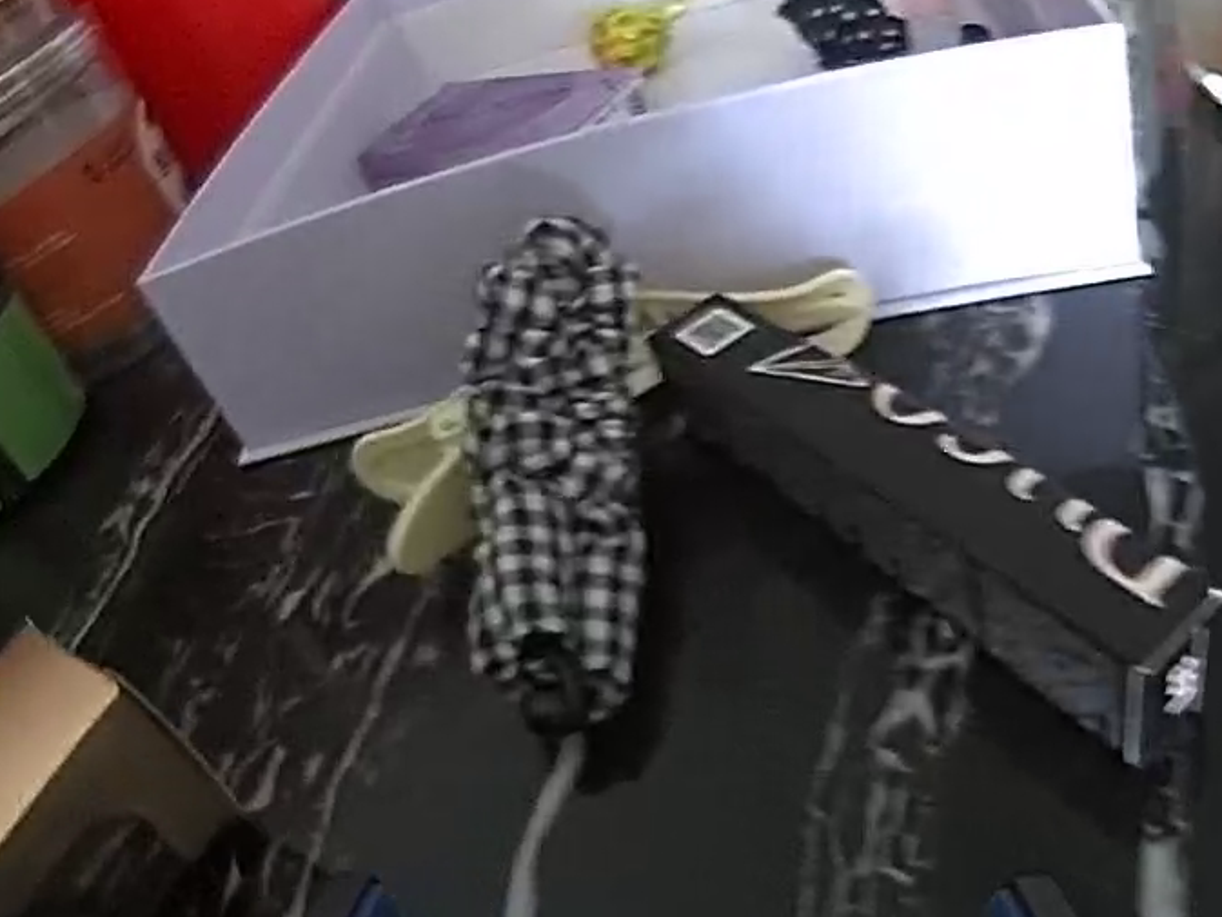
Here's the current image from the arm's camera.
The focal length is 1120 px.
<question>Compare the black-and-white gingham scrunchie at <549, 409> with the long black carton at <1063, 589>: which one is closer to the camera? Reply in plain English.</question>
<answer>Looks like the long black carton.</answer>
<question>How wide is the black-and-white gingham scrunchie at <549, 409>, so I know how far to open the claw? Reply in plain English.</question>
<answer>The black-and-white gingham scrunchie at <549, 409>: about 2.9 centimeters.</answer>
